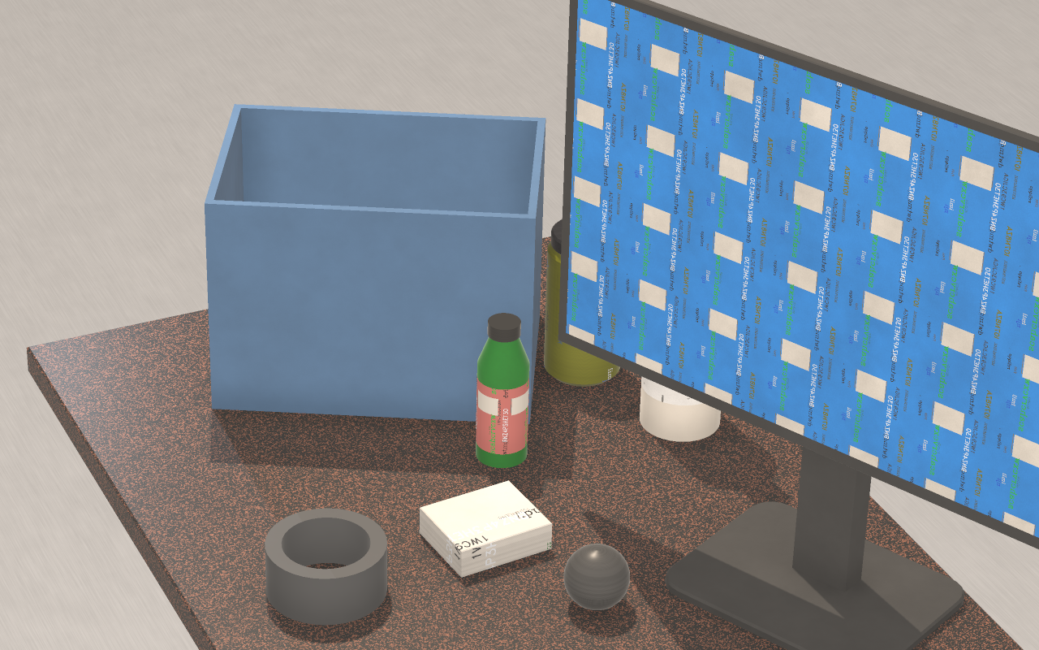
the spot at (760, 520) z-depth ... 8.6 ft.
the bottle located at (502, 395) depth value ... 8.8 ft.
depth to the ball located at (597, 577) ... 8.2 ft.
